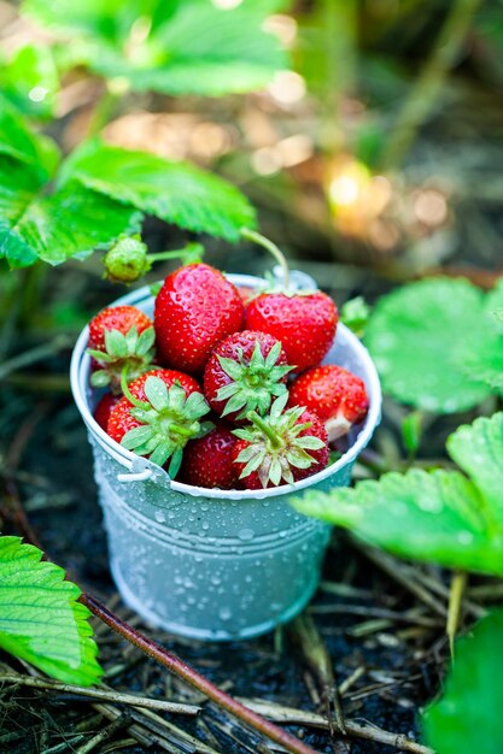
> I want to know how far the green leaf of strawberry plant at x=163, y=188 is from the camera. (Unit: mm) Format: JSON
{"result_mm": 413}
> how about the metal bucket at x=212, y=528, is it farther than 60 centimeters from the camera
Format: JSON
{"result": false}
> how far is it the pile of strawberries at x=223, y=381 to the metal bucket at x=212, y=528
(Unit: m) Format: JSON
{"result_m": 0.040}
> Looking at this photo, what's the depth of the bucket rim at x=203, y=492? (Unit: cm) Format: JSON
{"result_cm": 32.9}
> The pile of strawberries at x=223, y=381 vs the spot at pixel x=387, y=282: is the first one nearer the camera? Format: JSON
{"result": true}
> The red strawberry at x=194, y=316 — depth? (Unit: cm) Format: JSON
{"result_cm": 35.3}
